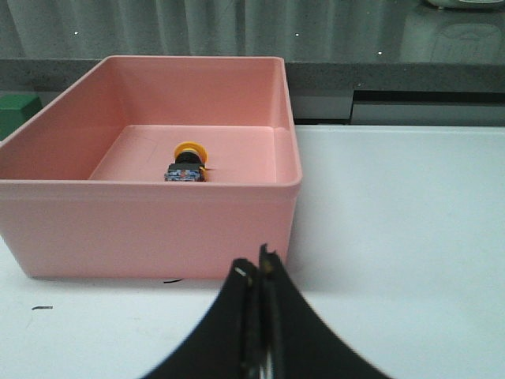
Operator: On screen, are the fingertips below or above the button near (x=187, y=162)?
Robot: In the frame, the fingertips are below the button near (x=187, y=162).
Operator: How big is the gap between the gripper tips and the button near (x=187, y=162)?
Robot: 329 millimeters from the fingertips.
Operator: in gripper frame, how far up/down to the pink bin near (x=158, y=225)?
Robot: Go 64 millimeters down.
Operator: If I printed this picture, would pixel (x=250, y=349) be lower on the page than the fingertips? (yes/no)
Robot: Yes.
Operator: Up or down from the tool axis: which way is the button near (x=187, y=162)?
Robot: It's down.
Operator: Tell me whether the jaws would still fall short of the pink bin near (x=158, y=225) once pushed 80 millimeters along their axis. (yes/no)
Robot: Yes.
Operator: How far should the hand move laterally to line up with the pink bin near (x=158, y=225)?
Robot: Best guess: 73 millimeters left.
